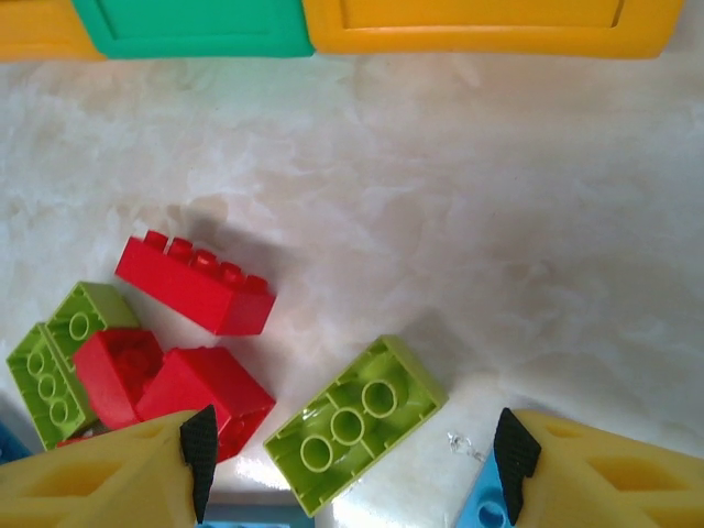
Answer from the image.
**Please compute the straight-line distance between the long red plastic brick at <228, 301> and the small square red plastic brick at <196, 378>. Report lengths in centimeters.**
3 cm.

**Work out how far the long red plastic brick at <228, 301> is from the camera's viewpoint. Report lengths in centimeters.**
17 cm.

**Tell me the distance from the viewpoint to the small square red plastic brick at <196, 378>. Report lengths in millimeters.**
170 mm.

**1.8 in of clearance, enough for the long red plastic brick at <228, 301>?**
Yes.

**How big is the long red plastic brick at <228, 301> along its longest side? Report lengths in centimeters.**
7 cm.

